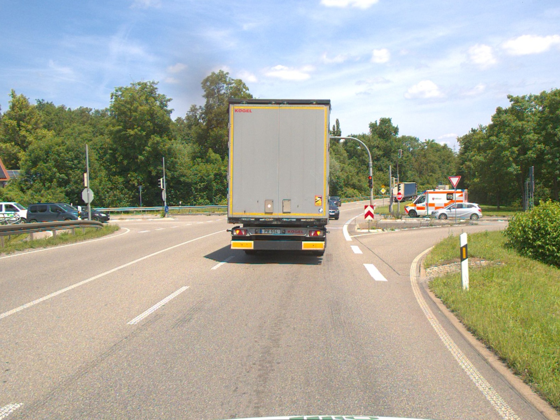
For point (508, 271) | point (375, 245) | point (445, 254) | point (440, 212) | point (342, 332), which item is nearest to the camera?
point (342, 332)

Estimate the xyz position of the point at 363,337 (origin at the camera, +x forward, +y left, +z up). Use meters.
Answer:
(6.53, -0.97, -1.41)

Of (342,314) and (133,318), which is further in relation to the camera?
(342,314)

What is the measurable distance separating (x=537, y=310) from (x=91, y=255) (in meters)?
12.7

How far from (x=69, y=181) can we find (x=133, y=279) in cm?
6638

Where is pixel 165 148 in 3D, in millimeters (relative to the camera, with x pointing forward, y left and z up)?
(65649, 13171, 6777)

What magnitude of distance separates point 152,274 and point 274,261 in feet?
12.0

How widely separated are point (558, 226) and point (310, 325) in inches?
382

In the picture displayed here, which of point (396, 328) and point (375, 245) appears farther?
point (375, 245)

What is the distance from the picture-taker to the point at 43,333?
6.82m

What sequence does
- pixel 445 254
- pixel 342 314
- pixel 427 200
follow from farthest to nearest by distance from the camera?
pixel 427 200 > pixel 445 254 > pixel 342 314

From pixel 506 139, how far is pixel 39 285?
186 ft

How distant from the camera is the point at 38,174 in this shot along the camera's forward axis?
71.1 meters

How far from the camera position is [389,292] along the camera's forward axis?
1007cm

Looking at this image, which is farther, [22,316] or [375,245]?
[375,245]

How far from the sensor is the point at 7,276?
11.9 m

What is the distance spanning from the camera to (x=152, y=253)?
17.0m

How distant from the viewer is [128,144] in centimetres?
6562

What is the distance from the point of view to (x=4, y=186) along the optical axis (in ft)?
248

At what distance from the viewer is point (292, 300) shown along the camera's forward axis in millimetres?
9062

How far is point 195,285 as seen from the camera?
10639 millimetres

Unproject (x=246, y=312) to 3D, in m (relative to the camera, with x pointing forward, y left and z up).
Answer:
(8.08, 0.47, -1.40)

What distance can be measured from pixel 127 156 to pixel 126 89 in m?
7.67
